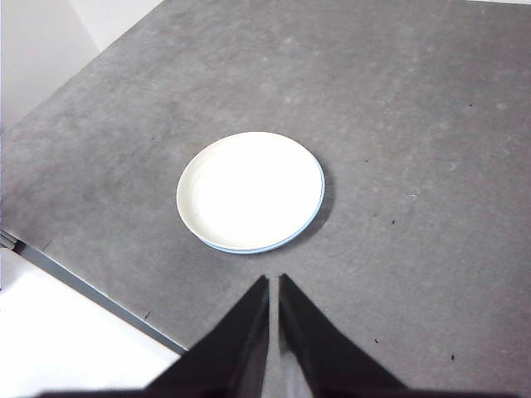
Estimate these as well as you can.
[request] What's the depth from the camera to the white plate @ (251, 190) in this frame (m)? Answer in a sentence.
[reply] The white plate @ (251, 190) sits 0.535 m from the camera.
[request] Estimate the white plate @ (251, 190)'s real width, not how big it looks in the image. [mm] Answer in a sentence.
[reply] The white plate @ (251, 190) is roughly 194 mm across.
